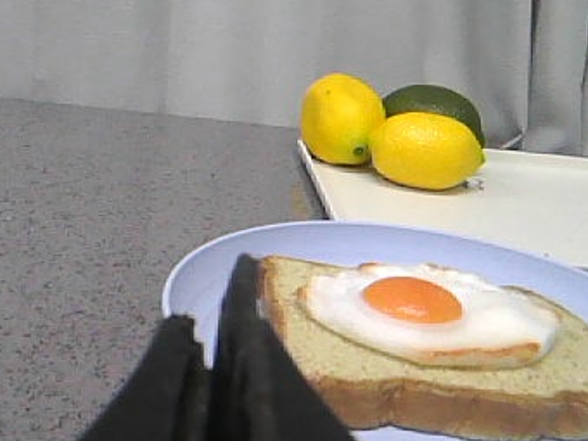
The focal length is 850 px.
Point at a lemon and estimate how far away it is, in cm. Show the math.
Position in the image: (339, 111)
Endpoints: (325, 159), (355, 76)
Size in pixels = sqrt((355 - 325)^2 + (159 - 76)^2) = 88 px
Actual size: about 7.1 cm
Distance from the camera = focal length * actual size / size in pixels = 850 * 7.1 / 88 = 68.6 cm
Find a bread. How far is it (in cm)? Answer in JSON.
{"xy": [571, 395], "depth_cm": 31.1}
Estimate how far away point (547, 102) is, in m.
0.793
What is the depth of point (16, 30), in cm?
75.9
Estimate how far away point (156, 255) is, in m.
0.461
